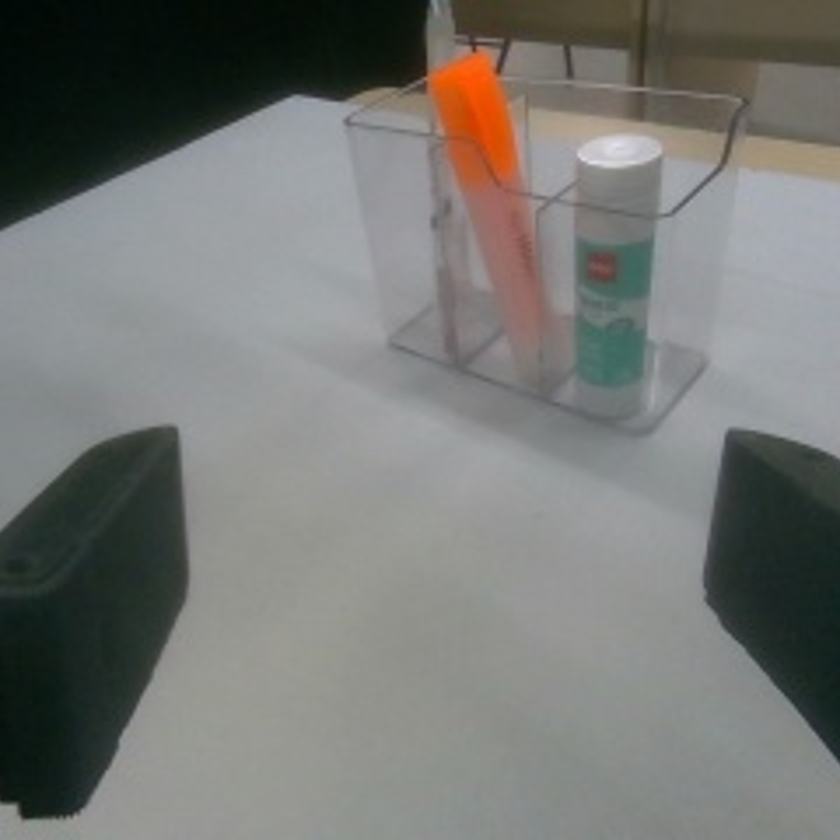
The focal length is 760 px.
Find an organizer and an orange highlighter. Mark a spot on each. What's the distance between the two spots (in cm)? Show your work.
Organizer: pixel (435, 288), depth ≈ 30.2 cm
Orange highlighter: pixel (467, 96), depth ≈ 25.2 cm
Difference in the image plane ≈ 5.6 cm
Depth difference = 30.2 - 25.2 = 5.0 cm
Total distance = sqrt(difference in the image plane^2 + depth difference^2) = sqrt(5.6^2 + 5.0^2) = 7.5 cm
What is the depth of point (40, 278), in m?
0.457
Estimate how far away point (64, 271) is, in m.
0.458
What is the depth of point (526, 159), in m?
0.303
